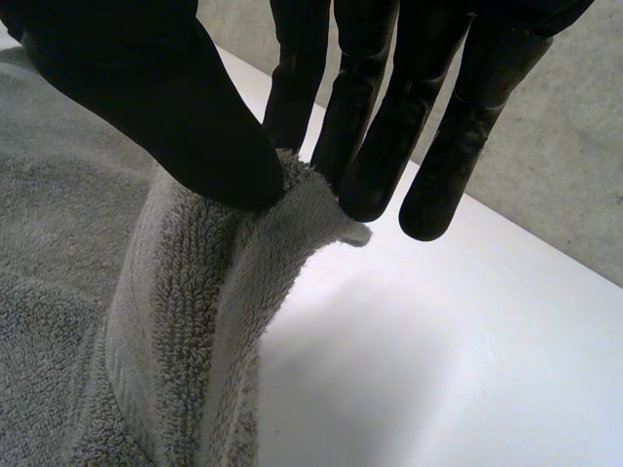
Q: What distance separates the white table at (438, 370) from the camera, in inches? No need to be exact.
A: 12 inches
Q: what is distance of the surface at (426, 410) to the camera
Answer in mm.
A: 282 millimetres
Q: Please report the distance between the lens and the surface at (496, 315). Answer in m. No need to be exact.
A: 0.39 metres
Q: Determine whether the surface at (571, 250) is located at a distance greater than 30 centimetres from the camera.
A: yes
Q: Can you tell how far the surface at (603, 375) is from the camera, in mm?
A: 363 millimetres
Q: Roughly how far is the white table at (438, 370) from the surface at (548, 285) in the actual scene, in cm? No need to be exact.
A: 26 centimetres
